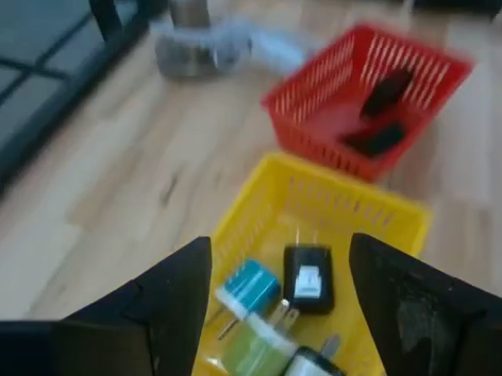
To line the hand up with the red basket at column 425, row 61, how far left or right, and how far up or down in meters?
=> right 0.144 m; up 0.061 m
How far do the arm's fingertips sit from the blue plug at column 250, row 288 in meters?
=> 0.116 m
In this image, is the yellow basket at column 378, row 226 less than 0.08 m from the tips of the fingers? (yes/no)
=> no
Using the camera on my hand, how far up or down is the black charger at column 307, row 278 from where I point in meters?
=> down 0.069 m
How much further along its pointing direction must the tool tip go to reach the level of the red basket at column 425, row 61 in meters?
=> 0.232 m
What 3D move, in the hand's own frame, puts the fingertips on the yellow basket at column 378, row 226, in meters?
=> right 0.074 m; down 0.047 m; forward 0.115 m
